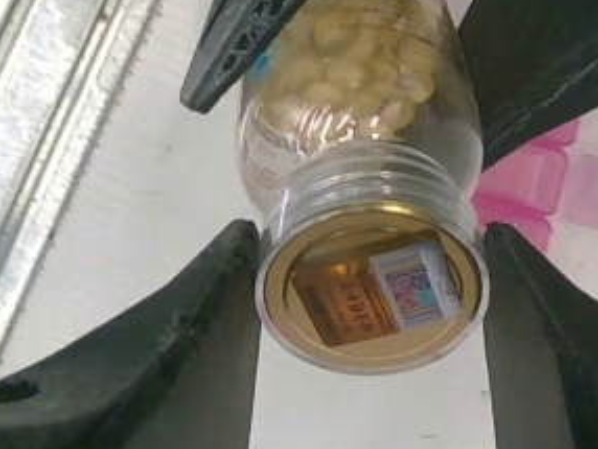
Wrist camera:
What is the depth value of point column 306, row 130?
Around 0.148 m.
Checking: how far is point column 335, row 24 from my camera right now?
Estimated at 0.157 m.
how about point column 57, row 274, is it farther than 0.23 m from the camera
yep
